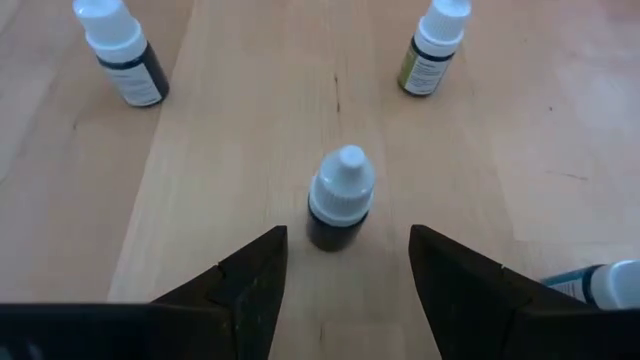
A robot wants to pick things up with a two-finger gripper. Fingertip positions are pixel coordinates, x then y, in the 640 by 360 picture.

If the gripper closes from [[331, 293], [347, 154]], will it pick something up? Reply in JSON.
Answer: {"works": true}

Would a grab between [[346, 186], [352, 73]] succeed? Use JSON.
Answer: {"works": false, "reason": "finger_hits_object"}

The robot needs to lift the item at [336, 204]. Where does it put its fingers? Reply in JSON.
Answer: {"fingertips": [[271, 261], [389, 171]]}

